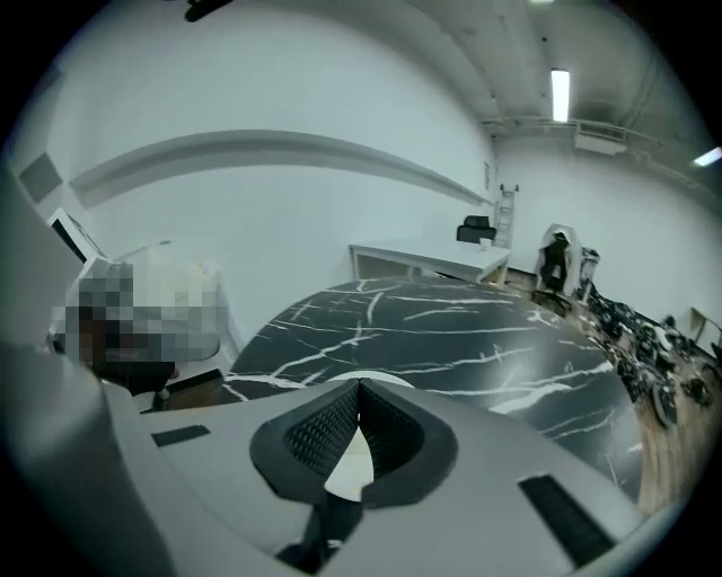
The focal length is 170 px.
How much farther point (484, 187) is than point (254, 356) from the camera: 2.1 meters.
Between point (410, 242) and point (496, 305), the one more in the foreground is point (496, 305).
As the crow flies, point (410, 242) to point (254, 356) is 1.3 meters.
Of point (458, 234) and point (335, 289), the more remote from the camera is point (458, 234).
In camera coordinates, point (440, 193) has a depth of 1.9 meters.
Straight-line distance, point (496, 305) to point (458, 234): 2.0 meters.
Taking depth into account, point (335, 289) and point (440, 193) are 2.1 meters apart.
